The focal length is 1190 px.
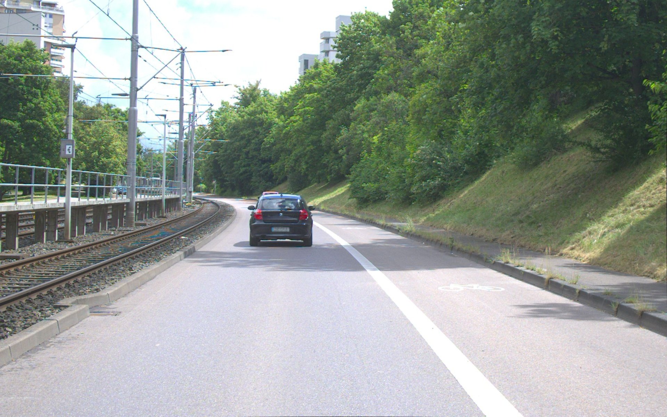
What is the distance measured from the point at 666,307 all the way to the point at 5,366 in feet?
26.1

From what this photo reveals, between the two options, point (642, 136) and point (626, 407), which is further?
point (642, 136)

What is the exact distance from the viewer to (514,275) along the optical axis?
21631 mm

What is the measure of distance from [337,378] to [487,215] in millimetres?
29634

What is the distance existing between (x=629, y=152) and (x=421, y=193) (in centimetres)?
2998

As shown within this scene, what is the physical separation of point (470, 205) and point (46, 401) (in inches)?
1480

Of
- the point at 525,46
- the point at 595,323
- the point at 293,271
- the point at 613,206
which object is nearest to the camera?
the point at 595,323

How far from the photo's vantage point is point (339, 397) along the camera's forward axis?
8.84 metres

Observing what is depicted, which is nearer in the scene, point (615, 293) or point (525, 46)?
point (615, 293)

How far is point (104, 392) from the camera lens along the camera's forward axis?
9031 millimetres

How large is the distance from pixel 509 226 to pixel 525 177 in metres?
9.02

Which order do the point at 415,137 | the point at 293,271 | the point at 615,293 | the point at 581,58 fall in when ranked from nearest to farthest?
the point at 615,293 < the point at 293,271 < the point at 581,58 < the point at 415,137

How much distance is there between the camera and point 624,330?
13.2 m

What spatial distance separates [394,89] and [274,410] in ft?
234

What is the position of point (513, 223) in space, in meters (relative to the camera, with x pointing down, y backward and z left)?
(0.55, -34.32, -5.25)

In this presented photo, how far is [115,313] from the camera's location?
14653 mm

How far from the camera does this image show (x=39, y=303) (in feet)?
51.8

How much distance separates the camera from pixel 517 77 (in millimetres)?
30216

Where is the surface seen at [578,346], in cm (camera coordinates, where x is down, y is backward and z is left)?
(140, -1178, -245)

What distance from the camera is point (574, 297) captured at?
1719 centimetres

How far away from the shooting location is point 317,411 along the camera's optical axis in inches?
326

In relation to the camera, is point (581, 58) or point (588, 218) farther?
point (581, 58)

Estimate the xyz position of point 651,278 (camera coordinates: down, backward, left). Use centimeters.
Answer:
(117, -1888, -507)
